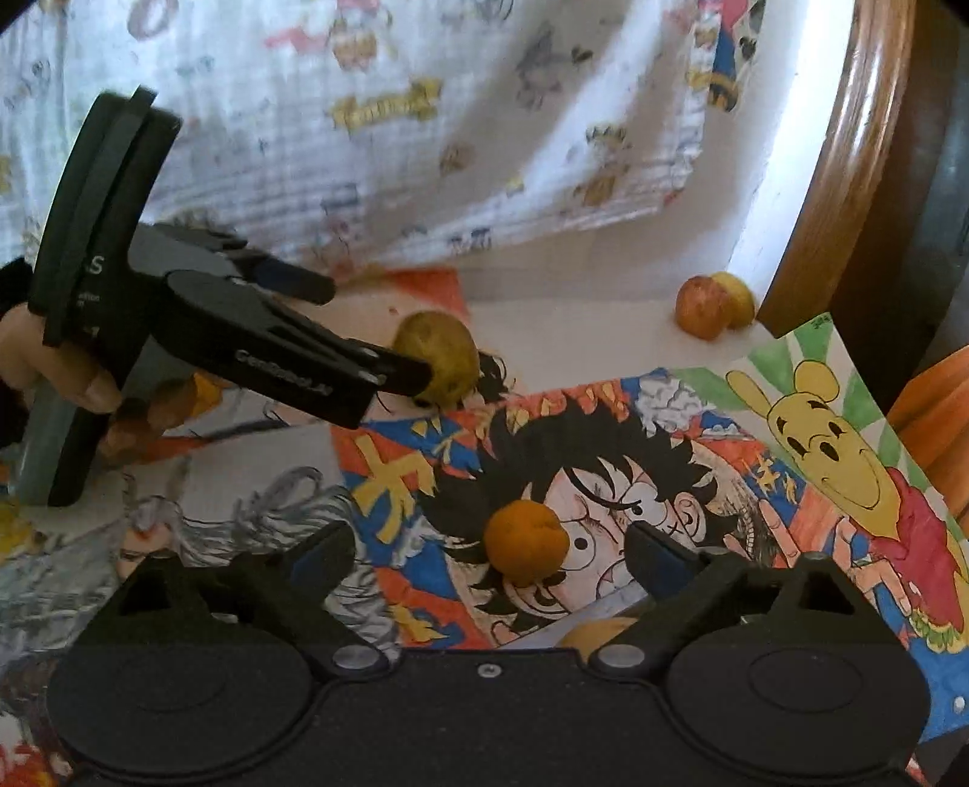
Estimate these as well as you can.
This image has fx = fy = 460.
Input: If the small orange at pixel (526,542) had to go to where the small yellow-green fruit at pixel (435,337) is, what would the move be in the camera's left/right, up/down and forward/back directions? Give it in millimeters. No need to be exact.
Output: Left: 45mm, up: 95mm and forward: 66mm.
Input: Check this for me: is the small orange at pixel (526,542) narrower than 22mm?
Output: No.
